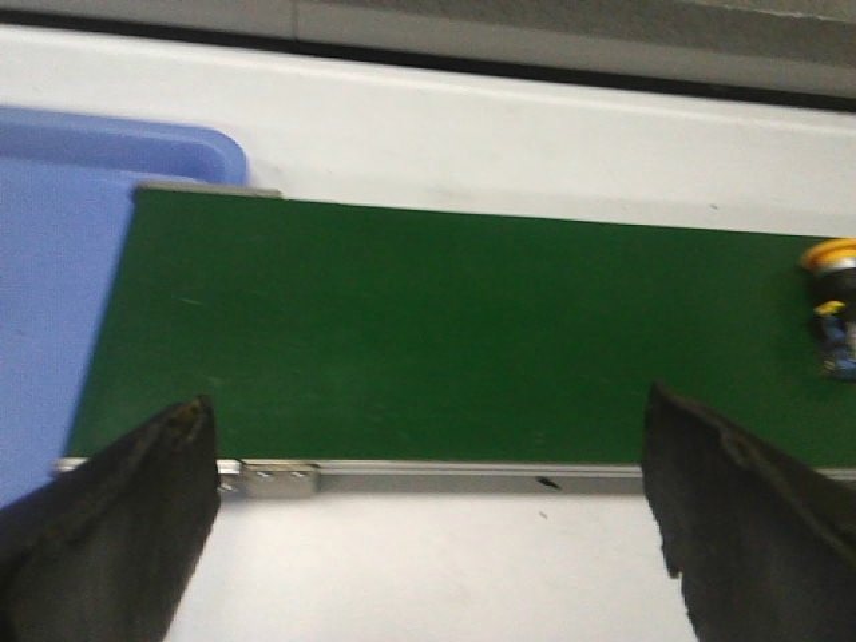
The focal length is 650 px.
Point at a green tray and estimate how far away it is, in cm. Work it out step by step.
Location: (349, 333)
Opposite edges: (103, 322), (813, 347)
Size in pixels = √((813 − 103)² + (347 − 322)²) = 710 px
Actual size ≈ 36.8 cm
Depth = focal length × actual size ÷ size in pixels = 650 × 36.8 ÷ 710 = 33.7 cm
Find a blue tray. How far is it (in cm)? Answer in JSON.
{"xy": [72, 167], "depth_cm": 41.2}
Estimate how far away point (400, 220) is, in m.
0.367
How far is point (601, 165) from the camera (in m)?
0.487
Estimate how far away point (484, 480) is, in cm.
36.7
